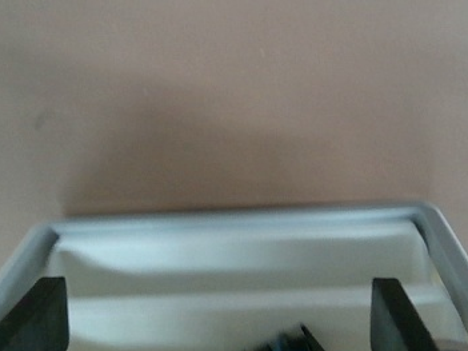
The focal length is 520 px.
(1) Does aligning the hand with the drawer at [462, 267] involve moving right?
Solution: Yes.
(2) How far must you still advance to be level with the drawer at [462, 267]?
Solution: Around 129 mm.
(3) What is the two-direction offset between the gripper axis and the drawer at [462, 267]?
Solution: 131 mm to the right and 38 mm down.
